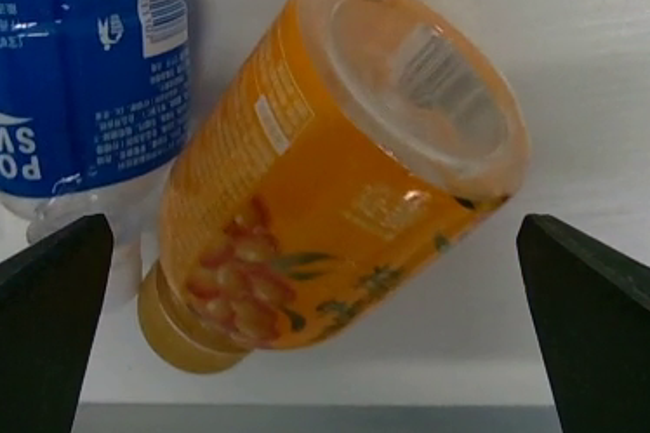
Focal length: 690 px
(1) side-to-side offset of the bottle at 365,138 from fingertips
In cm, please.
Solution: Right by 1.0 centimeters.
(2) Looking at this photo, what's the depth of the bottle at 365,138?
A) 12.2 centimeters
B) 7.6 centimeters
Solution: A) 12.2 centimeters
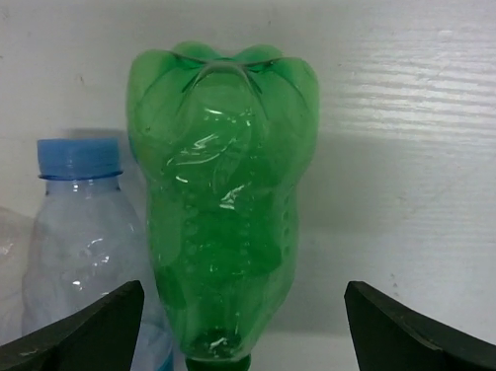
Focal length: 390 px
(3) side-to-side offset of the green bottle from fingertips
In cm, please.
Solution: Left by 0.9 centimeters.
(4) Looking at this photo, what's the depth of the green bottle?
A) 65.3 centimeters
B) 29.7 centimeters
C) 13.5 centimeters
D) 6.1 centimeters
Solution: C) 13.5 centimeters
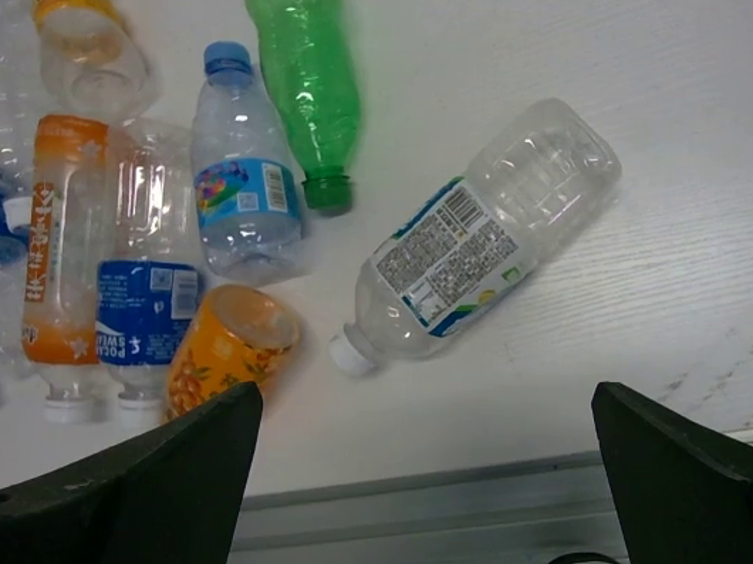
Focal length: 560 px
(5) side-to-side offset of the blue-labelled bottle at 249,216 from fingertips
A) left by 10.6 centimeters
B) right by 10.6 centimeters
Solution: A) left by 10.6 centimeters
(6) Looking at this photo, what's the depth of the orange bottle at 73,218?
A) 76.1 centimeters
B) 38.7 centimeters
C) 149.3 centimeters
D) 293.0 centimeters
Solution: B) 38.7 centimeters
